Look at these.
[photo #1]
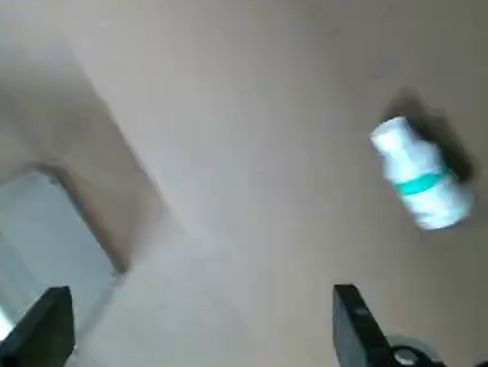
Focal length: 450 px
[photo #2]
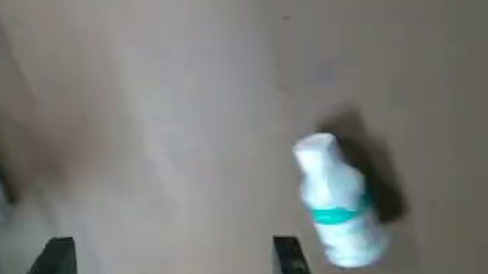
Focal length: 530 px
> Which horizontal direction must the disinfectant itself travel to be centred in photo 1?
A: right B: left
B
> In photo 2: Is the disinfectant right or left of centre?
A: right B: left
A
